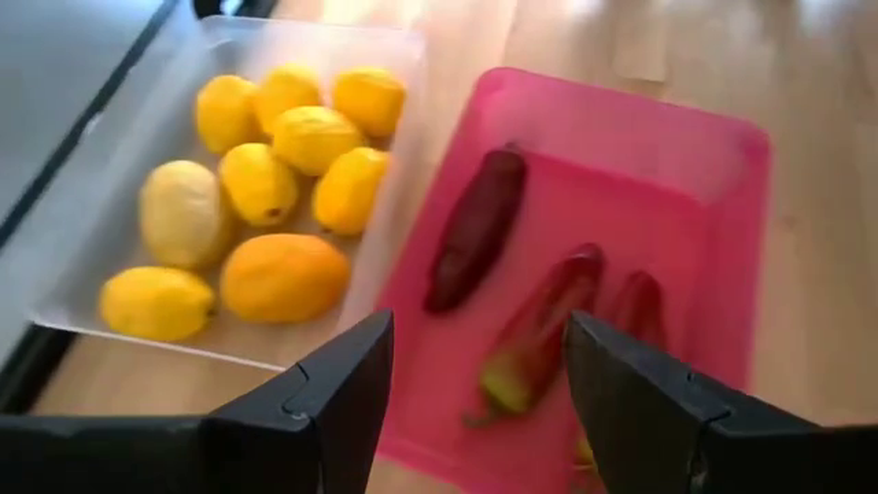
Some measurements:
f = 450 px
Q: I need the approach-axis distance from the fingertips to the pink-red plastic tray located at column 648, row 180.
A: 22.8 centimetres.
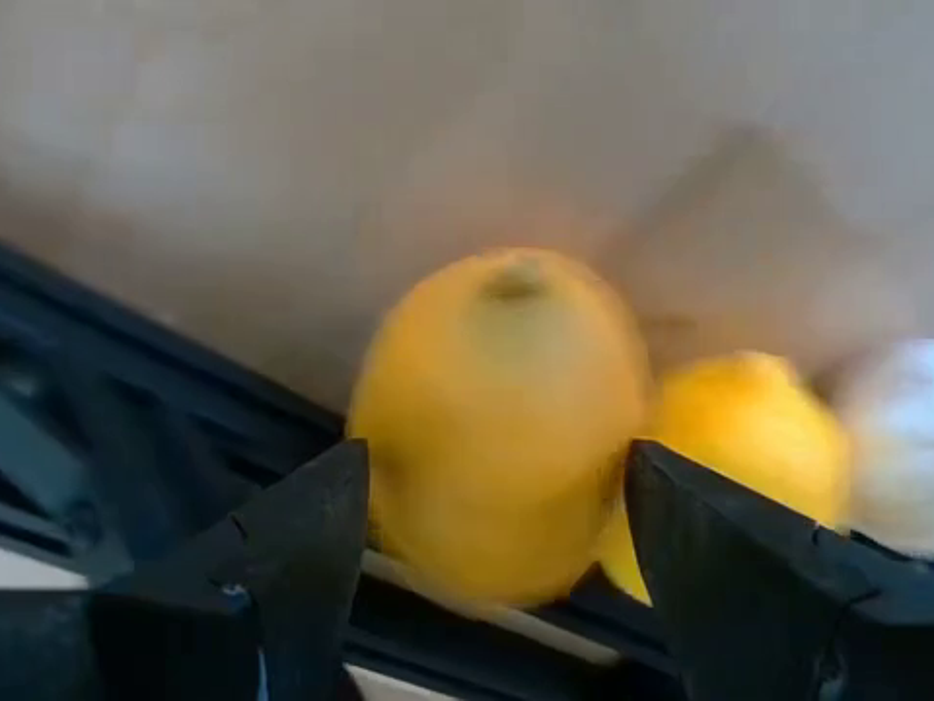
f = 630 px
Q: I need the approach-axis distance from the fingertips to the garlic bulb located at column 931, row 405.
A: 3.0 centimetres.
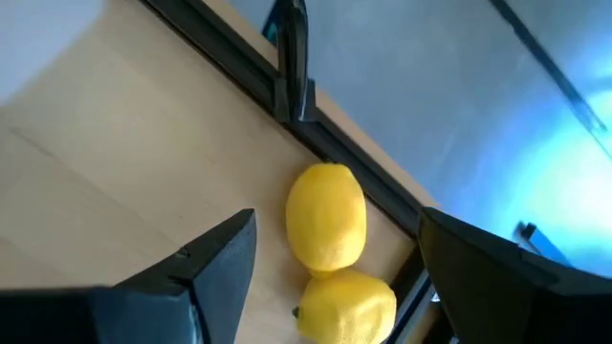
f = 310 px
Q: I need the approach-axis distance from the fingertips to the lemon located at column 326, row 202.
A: 6.9 centimetres.
